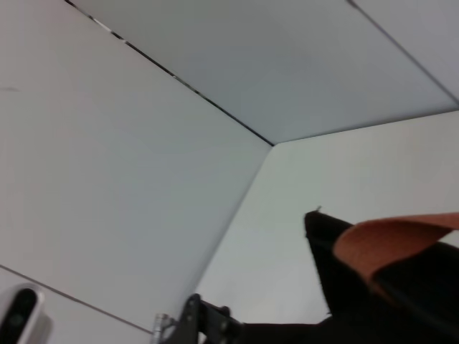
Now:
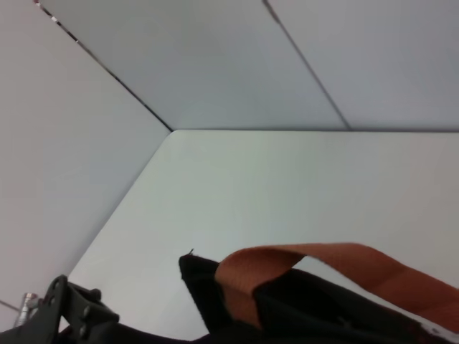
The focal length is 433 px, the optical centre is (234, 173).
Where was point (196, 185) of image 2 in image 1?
[302, 196]
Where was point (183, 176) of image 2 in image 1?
[289, 188]
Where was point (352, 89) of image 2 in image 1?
[454, 60]
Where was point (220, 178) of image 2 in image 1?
[325, 184]
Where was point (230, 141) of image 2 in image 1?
[331, 145]
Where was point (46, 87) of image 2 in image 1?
[153, 124]
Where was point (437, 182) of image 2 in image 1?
out of view
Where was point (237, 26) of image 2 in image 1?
[313, 22]
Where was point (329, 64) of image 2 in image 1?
[420, 38]
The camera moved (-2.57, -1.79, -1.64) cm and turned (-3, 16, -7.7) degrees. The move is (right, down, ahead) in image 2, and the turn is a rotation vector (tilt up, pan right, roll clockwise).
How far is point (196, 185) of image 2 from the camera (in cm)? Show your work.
Same point in image 1: (302, 196)
Lens distortion: small
With the camera's turn undone = (302, 196) rotated by (3, -16, 7.7) degrees = (178, 174)
Shift in x = 178 − 196 = -18 px
Pixels from centre = 178 − 234 = -56 px
Depth = (focal length × move right − pixels from centre × move ahead) / shift = (433 × (-2.57) − (-56) × (-1.64)) / (-18) = (-1112.81 − 91.84) / (-18) = -1204.65 / (-18) = 66.9 cm
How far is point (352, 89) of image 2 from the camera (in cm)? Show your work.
Same point in image 1: (454, 60)
Lens distortion: small
With the camera's turn undone = (454, 60) rotated by (3, -16, 7.7) degrees = (333, 68)
Shift in y = 68 − 89 = -21 px
Pixels from centre = 68 − 173 = -105 px
Depth = (focal length × move down − pixels from centre × move ahead) / shift = (433 × (-1.79) − (-105) × (-1.64)) / (-21) = (-775.07 − 172.2) / (-21) = -947.27 / (-21) = 45.1 cm
